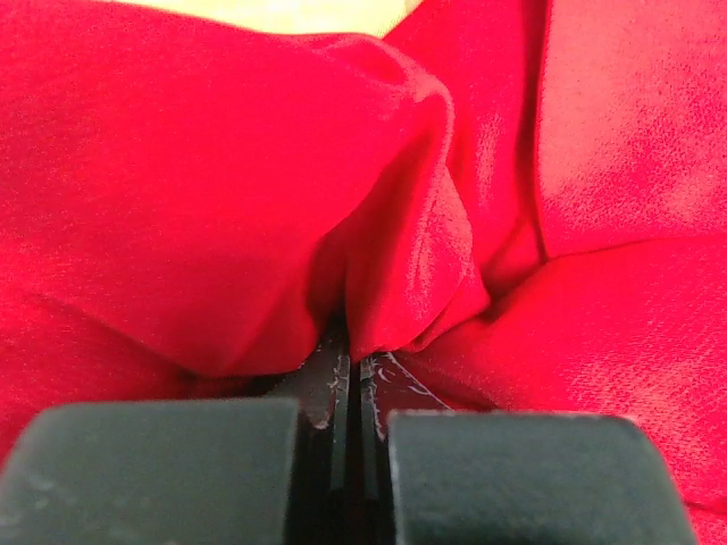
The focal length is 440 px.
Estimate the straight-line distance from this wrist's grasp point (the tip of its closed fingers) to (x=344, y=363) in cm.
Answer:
4.1

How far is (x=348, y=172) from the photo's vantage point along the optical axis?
0.425 ft

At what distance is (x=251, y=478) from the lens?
0.034m

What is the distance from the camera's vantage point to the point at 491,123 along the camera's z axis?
0.471 ft

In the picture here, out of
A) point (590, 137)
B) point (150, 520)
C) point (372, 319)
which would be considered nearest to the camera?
point (150, 520)

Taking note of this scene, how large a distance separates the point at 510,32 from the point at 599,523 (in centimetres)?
15.6

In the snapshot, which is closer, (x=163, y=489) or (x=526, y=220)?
(x=163, y=489)

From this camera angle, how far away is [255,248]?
12.7cm

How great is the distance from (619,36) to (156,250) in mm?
161

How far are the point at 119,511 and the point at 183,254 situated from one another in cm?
10.7

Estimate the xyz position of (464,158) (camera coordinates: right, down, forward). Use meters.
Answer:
(0.032, -0.038, 0.144)

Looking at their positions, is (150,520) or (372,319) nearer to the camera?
(150,520)

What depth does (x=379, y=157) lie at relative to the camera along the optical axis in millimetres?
131

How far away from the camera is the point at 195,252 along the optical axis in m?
0.127

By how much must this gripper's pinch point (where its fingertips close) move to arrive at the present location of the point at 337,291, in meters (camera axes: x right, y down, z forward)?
(-0.006, -0.015, -0.017)

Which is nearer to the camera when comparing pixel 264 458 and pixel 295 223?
pixel 264 458

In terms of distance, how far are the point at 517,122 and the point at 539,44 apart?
0.027 m

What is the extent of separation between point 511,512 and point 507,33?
6.10 inches

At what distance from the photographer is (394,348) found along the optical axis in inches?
4.78

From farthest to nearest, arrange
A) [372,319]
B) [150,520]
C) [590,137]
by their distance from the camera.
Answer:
[590,137] → [372,319] → [150,520]

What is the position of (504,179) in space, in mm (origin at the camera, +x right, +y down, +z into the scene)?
(46, -32, 145)

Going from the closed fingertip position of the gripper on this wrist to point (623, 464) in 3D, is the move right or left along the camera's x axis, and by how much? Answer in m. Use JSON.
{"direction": "right", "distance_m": 0.021}

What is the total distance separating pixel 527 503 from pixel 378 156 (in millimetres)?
112

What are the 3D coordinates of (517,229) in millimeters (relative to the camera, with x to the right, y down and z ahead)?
(51, -16, 148)

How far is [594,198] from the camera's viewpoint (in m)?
0.139

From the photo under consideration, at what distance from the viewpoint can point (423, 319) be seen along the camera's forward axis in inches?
4.89
